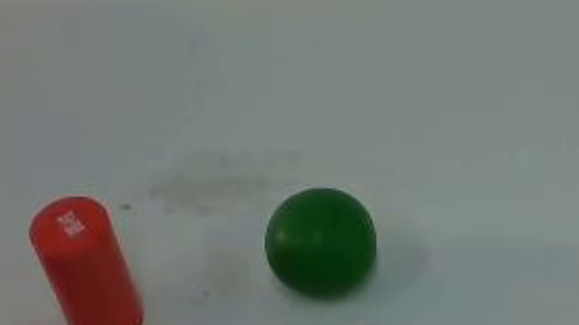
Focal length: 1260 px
The physical width of the green ball at (319, 232) comes out to 4.3 cm.
Along the camera's viewing axis, the green ball at (319, 232) is 48.6 cm out.
